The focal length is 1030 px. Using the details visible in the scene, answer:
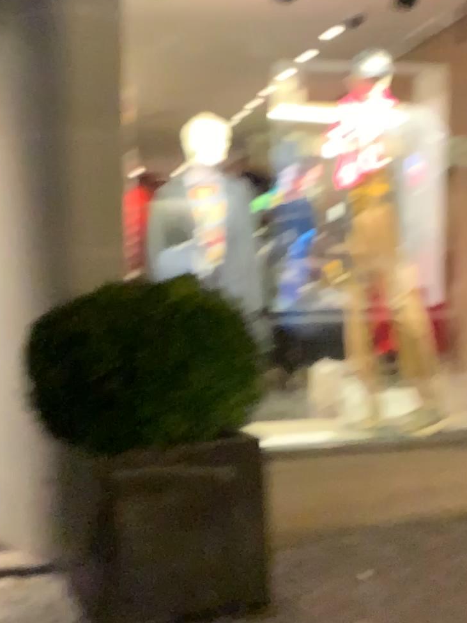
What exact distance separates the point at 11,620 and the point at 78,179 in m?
1.61

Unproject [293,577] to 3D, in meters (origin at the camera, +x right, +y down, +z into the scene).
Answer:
(0.22, 0.96, 3.76)

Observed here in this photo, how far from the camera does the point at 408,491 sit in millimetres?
4490

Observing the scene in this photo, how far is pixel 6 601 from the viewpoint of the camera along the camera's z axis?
11.8 ft

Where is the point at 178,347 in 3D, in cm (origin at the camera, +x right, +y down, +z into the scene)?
(-18, 11, 327)

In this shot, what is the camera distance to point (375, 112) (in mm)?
4722

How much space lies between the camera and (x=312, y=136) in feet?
15.1

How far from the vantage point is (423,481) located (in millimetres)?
4518

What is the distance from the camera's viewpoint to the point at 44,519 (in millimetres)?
4069

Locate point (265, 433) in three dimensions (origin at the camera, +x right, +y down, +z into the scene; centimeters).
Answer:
(14, 55, 465)

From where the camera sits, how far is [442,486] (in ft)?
14.9

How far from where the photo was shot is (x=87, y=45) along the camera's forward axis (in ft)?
12.7

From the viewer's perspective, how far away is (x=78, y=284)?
3.89 metres
